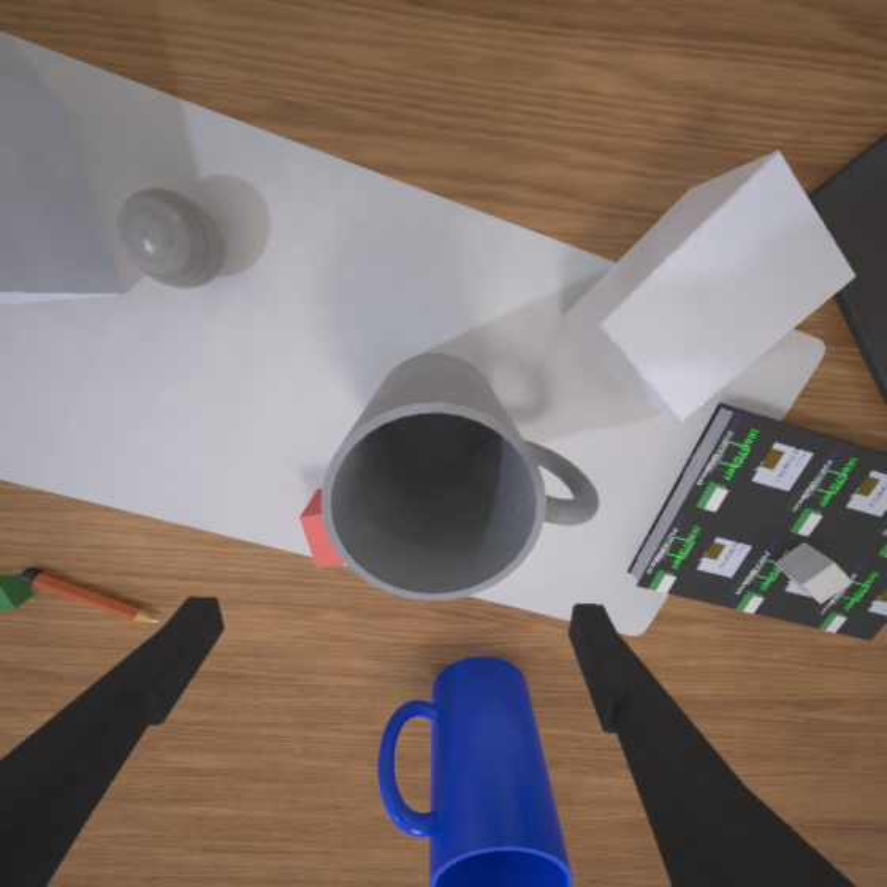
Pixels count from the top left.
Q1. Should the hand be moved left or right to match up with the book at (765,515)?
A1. The answer is right.

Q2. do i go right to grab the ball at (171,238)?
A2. no

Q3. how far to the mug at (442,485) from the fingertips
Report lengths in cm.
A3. Looks like 12.1 centimeters.

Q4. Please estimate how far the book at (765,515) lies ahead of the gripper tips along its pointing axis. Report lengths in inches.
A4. Estimated 5.2 inches.

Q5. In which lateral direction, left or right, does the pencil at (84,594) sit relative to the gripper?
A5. From what I can see, left.

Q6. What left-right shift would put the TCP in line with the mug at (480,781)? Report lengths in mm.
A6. 32 millimeters to the right, approximately.

